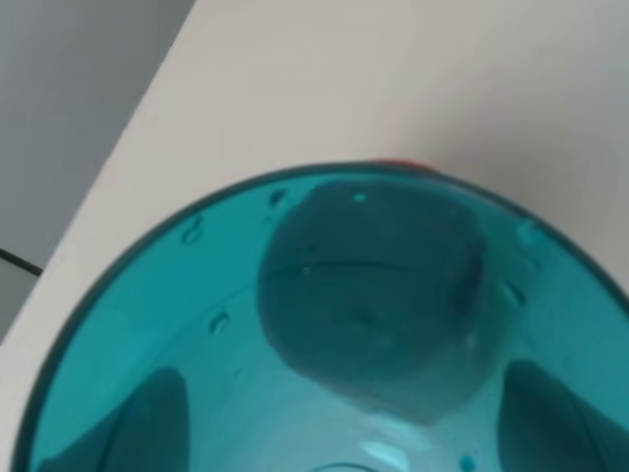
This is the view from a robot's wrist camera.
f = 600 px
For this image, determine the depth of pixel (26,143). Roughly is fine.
0.48 m
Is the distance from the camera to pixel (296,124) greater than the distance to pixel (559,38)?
Yes
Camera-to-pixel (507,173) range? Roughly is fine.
0.28 m
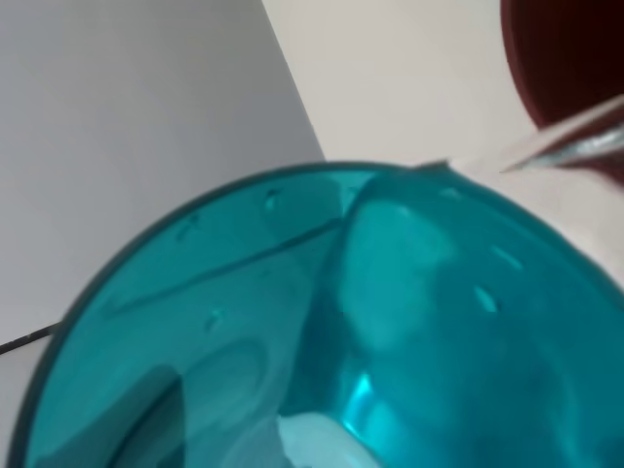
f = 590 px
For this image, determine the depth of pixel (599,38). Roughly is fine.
0.15 m
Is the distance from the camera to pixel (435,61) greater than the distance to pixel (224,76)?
No
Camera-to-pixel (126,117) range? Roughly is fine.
0.42 m
